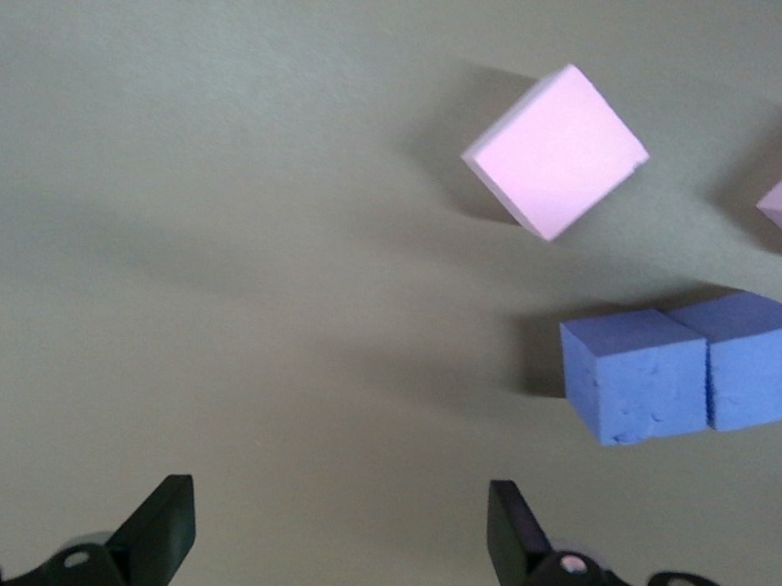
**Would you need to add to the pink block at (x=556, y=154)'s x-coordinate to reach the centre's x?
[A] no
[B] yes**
[A]

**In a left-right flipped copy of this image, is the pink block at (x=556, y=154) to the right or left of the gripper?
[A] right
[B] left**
[B]

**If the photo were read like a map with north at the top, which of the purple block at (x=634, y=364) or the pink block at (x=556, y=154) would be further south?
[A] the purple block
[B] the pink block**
[A]

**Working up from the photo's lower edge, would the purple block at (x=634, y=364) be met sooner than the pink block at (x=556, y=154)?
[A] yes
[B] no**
[A]

